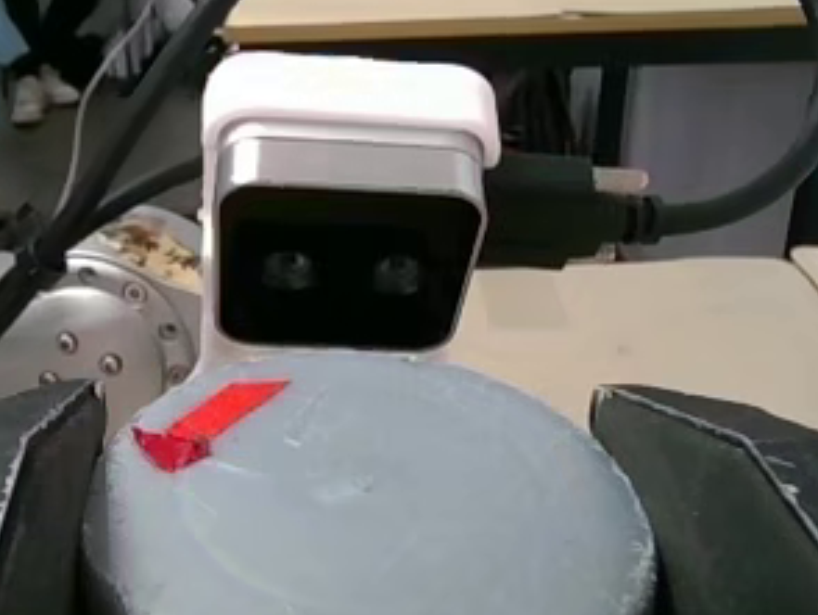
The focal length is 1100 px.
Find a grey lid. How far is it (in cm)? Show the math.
Location: (379, 602)
Edges: (87, 576), (652, 576)
Span in pixels = 652 − 87 = 565 px
Physical span ≈ 4.3 cm
Depth = focal length × physical span / span in pixels = 1100 × 4.3 / 565 = 8.4 cm
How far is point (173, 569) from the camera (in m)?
0.083
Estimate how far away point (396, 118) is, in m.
0.167
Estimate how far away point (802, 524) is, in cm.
6.9
